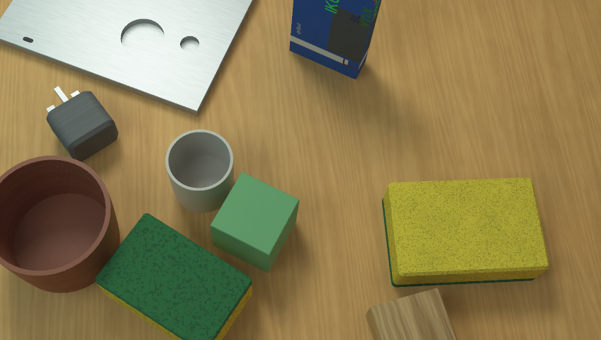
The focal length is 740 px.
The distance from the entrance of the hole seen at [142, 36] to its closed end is 6 millimeters.
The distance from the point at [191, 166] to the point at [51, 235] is 114 millimeters.
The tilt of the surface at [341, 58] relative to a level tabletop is 90 deg.
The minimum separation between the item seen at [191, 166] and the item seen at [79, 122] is 53 millimeters.
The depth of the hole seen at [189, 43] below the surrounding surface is 6 millimeters.
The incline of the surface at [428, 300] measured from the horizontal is 0 deg.
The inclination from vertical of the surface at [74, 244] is 90 deg.
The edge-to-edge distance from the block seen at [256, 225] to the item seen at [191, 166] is 7 millimeters.
